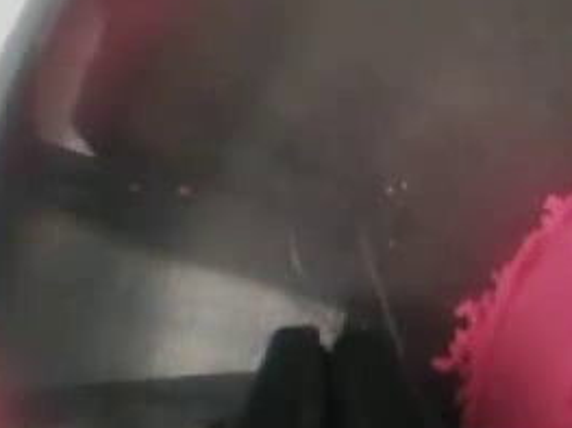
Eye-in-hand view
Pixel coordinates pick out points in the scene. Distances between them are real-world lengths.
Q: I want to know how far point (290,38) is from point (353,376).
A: 5.2cm
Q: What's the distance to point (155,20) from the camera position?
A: 14.0cm
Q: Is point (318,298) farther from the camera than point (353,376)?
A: yes
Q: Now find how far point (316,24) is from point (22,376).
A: 6.0cm
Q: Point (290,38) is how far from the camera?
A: 13.9cm
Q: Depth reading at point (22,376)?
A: 14.2cm
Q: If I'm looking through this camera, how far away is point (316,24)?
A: 13.9cm
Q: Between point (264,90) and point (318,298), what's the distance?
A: 2.8cm
